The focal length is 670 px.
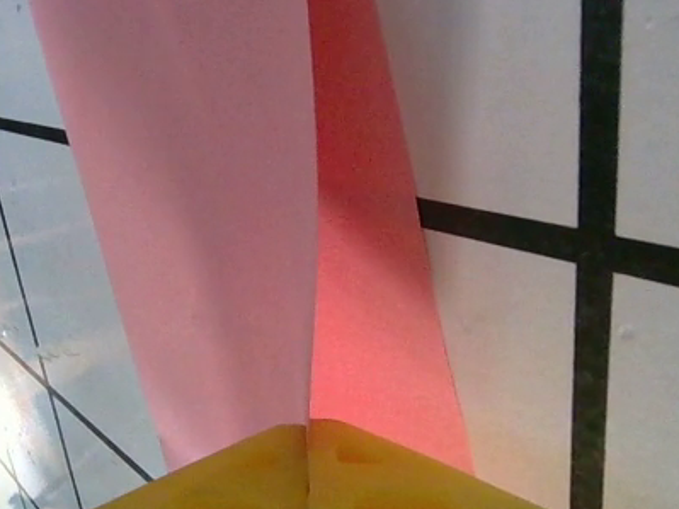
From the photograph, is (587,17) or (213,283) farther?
(213,283)

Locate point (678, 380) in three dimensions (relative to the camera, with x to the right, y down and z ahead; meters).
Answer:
(0.033, 0.012, 0.070)

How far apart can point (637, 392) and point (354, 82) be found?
0.156ft

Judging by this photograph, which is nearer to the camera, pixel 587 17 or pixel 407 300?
pixel 587 17

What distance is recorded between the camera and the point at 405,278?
90mm

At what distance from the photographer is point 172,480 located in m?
0.075

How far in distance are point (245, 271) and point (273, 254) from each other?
0.010 meters

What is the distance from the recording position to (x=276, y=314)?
115 millimetres

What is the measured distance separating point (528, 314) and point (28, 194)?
161 mm

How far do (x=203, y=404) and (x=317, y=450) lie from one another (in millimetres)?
73

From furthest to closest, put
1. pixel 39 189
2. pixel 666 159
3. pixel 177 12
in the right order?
pixel 39 189 > pixel 177 12 > pixel 666 159

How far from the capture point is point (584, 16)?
6.3 cm

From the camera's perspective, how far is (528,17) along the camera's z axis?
67 mm

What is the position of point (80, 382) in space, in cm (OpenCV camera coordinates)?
(-8.3, 4.1, 21.2)

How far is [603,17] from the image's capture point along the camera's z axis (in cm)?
6.2

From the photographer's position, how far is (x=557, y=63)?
0.066 meters

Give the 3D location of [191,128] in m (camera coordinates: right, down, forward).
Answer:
(-0.026, -0.022, 0.115)

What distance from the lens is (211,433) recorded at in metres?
0.149

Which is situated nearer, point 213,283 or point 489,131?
point 489,131

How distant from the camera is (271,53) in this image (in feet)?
0.306

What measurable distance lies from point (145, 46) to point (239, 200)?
0.112 ft

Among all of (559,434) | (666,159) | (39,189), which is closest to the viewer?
(666,159)

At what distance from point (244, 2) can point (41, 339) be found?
175 millimetres
